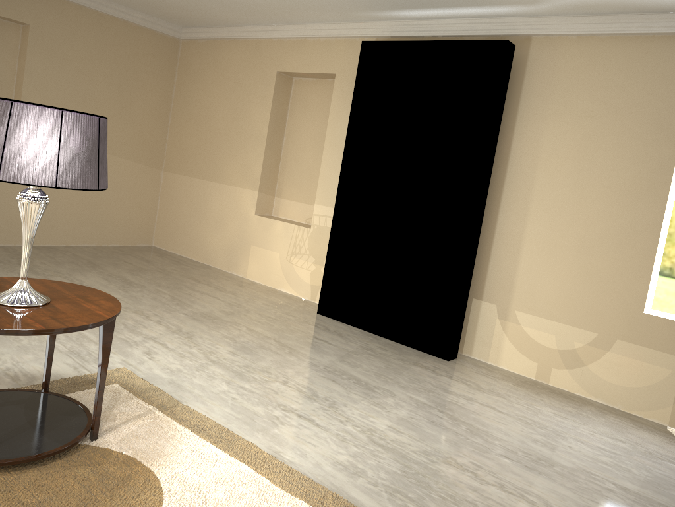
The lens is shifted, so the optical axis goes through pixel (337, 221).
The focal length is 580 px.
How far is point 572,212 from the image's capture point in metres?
3.73

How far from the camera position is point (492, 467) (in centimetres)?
250

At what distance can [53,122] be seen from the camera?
6.03ft

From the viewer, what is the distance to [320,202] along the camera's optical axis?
4991 mm

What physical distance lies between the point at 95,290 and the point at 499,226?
2691 mm

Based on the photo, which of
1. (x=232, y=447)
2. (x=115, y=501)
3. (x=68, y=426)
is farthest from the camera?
(x=232, y=447)

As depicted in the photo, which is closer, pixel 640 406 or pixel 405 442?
pixel 405 442

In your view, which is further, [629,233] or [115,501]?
[629,233]

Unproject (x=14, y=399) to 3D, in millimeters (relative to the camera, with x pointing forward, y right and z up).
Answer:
(2274, -1257, -691)

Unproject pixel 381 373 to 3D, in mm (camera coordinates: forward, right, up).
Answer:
(3467, 260, -896)

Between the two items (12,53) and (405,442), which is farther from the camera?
(12,53)

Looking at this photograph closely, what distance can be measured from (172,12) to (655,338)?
15.9 feet

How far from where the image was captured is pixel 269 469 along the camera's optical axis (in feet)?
7.06

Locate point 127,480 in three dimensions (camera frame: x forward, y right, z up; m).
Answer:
(1.94, -0.70, -0.86)

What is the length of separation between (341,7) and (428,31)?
2.27 ft

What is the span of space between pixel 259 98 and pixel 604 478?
4170mm

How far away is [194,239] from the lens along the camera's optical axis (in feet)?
19.7

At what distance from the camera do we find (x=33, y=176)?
1.81 metres

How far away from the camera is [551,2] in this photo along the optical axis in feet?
11.7

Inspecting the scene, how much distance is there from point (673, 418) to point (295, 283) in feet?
9.73

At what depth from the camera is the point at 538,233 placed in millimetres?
3860

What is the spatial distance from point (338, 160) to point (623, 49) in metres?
2.25

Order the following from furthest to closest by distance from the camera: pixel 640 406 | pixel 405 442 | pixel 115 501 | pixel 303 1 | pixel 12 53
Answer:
pixel 12 53, pixel 303 1, pixel 640 406, pixel 405 442, pixel 115 501
